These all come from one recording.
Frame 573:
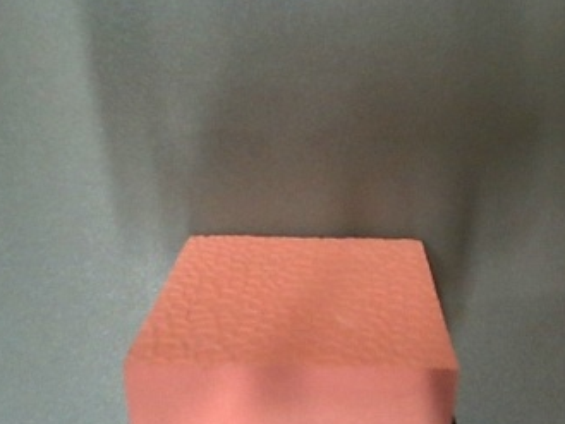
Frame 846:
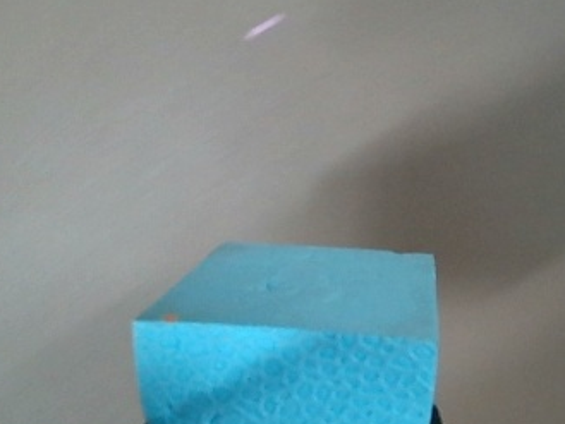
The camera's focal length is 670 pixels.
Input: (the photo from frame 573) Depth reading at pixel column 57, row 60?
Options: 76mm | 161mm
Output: 161mm
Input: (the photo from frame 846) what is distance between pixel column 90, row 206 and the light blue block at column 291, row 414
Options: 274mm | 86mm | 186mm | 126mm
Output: 186mm
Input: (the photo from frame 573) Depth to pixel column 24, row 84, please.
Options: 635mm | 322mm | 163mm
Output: 163mm
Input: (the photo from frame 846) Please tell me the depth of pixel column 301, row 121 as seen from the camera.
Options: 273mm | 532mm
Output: 273mm
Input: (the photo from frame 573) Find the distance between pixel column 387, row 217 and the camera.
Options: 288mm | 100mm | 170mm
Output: 170mm
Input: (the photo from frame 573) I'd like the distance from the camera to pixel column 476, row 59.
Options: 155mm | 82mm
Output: 155mm
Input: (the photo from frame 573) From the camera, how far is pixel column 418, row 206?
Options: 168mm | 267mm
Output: 168mm
